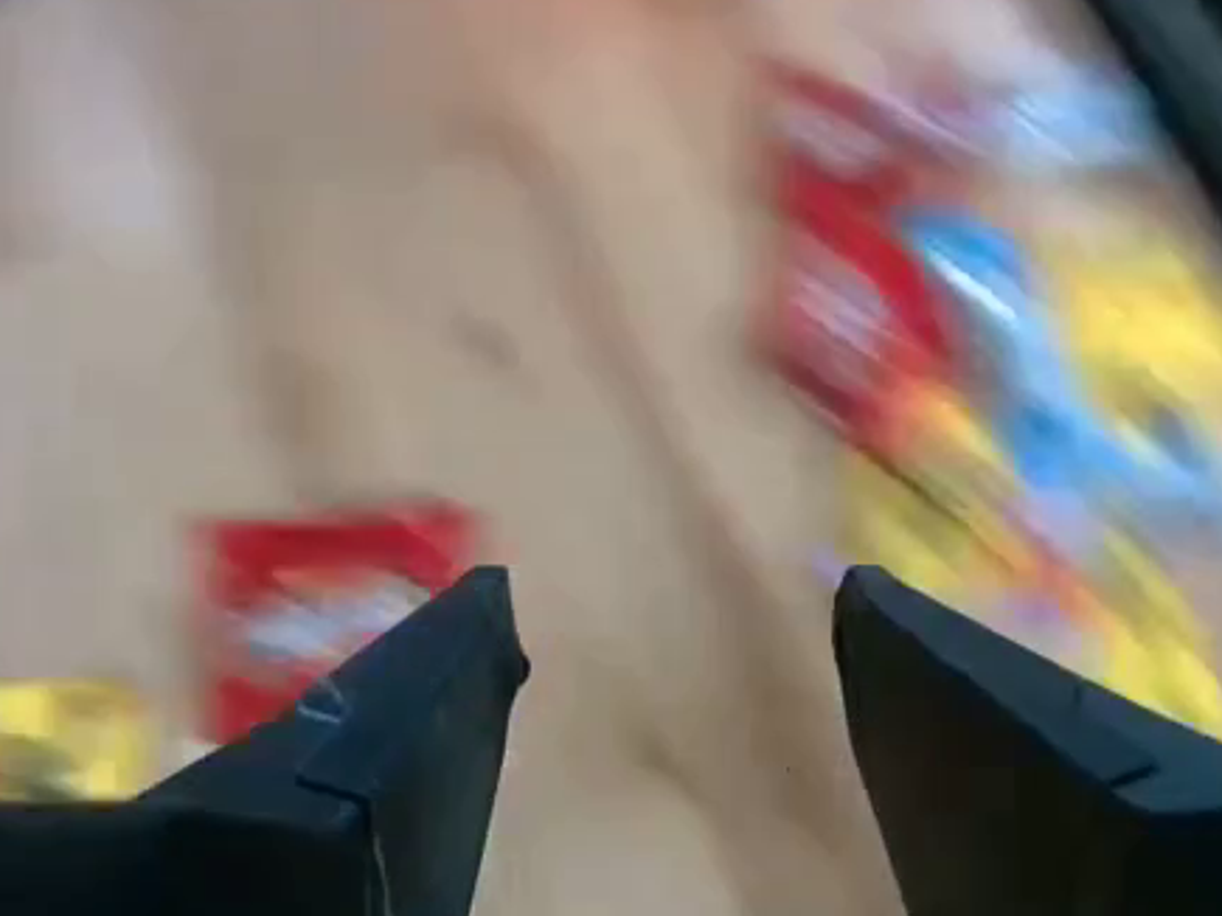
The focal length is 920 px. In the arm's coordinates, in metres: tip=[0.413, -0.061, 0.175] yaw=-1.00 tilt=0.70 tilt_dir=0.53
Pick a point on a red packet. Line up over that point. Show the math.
Red packet: pixel (318, 580)
Where the gripper would land: (622, 712)
Gap right in the image: about -0.094 m
Gap up in the image: about 0.038 m
Image right, in the arm's axes = (cos(yaw), sin(yaw)) = (cos(-1.00), sin(-1.00)) = (0.540, -0.841)
Image up, in the arm's axes = (-sin(yaw), cos(yaw)) = (0.841, 0.540)
Move = gap right * image right + gap up * image up = -0.094 * (0.540, -0.841) + 0.038 * (0.841, 0.540) = (-0.019, 0.100) m
New position = tip + move = (0.413, -0.061) + (-0.019, 0.100) = (0.394, 0.039) m
Length of the move = sqrt((-0.019)^2 + 0.100^2) = 0.102 m
Lined up before the move (within 0.02 m)? 0.102 >= 0.02, so no
